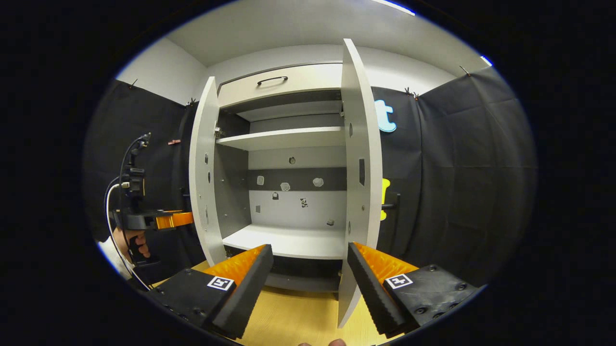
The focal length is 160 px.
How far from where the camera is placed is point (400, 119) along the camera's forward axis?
2.646ft

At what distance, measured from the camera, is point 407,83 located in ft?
2.69

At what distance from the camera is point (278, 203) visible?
73.8cm

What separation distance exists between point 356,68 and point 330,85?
0.28 meters

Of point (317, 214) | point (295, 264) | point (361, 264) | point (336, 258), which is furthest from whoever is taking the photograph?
point (317, 214)

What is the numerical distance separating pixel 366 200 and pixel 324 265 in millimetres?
513

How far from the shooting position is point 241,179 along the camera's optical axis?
0.68 m

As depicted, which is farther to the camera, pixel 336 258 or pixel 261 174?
pixel 261 174

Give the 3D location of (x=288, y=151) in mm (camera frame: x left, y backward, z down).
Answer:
(100, -725, -137)

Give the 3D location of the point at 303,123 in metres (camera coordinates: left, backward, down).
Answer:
(0.024, -0.681, -0.284)

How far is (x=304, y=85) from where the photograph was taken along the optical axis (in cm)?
41.0

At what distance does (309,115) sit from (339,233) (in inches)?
24.86

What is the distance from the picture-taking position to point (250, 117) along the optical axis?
2.051ft

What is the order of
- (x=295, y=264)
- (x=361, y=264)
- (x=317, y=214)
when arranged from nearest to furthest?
(x=361, y=264), (x=295, y=264), (x=317, y=214)

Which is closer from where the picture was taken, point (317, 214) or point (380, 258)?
point (380, 258)

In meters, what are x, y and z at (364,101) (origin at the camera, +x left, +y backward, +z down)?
(-0.069, -0.164, -0.107)

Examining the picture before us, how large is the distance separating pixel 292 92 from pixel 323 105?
0.17m

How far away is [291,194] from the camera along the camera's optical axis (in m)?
0.73

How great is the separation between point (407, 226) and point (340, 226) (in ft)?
1.62

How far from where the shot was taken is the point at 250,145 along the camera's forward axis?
23.46 inches

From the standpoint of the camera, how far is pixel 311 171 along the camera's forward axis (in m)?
0.72

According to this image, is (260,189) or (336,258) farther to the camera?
(260,189)

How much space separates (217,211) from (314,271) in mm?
486
